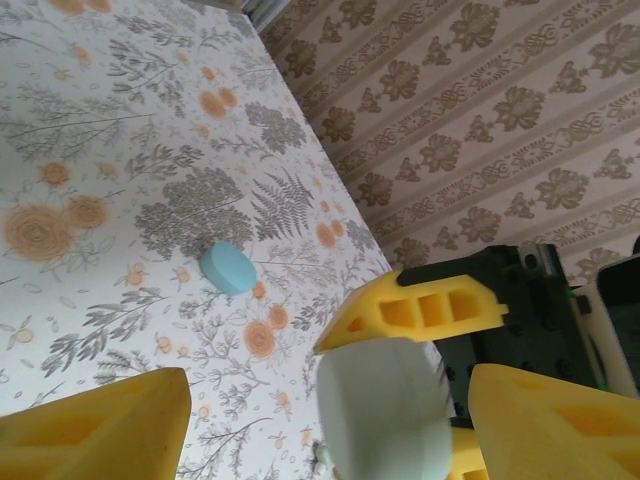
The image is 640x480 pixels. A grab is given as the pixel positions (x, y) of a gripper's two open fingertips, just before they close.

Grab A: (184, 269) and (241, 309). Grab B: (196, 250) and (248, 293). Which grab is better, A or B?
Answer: B

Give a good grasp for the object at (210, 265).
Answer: [[191, 244], [254, 296]]

